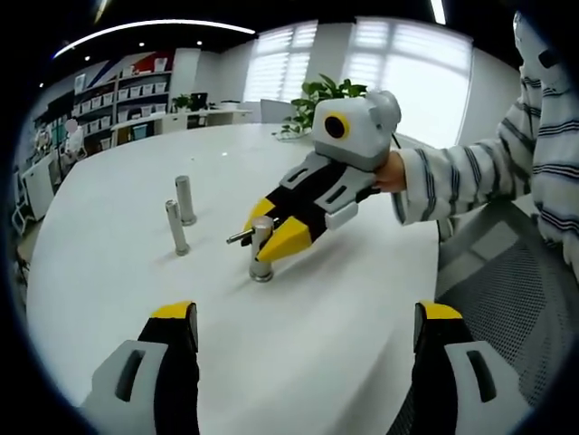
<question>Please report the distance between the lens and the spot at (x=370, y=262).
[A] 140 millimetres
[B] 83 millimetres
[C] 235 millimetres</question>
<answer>C</answer>
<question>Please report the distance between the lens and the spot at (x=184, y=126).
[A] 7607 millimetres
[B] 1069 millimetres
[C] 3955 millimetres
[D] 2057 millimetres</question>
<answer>D</answer>
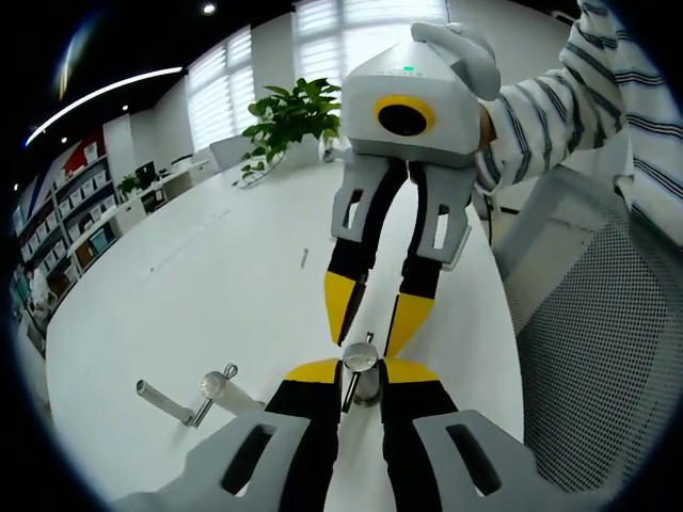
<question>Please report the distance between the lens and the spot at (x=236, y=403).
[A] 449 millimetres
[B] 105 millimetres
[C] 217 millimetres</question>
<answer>B</answer>
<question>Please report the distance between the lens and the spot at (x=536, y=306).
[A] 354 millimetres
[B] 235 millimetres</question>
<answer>B</answer>
